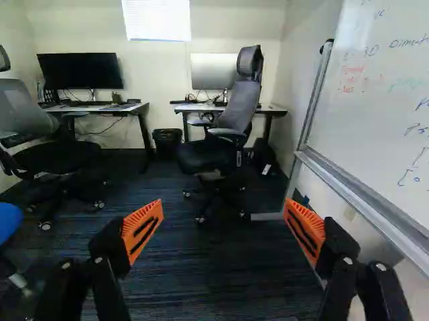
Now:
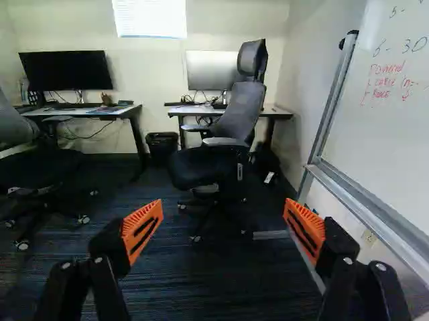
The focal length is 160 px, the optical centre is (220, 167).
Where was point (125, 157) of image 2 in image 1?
[133, 152]
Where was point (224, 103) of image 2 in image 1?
[224, 101]
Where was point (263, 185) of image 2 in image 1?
[261, 176]
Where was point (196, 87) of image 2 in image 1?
[199, 87]
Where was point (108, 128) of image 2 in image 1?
[118, 125]
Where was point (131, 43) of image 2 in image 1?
[140, 46]
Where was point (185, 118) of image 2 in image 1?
[189, 115]
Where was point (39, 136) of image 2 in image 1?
[58, 130]
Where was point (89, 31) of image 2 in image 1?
[101, 35]
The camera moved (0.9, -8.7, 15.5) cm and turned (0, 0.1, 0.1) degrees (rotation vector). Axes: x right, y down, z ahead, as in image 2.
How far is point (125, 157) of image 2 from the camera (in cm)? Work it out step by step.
In image 1: (133, 152)
Lens distortion: small
Without the rotation = (133, 152) rotated by (0, -0.1, -0.1) degrees = (133, 152)
Parallax in x = 133 - 125 = 8 px, too small to triangulate
Depth ≈ 227.2 cm
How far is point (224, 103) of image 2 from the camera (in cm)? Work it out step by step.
In image 1: (224, 101)
Lens distortion: small
Without the rotation = (224, 101) rotated by (0, -0.1, -0.1) degrees = (224, 101)
Parallax in y = 101 - 103 = -2 px, too small to triangulate
Depth ≈ 193.3 cm
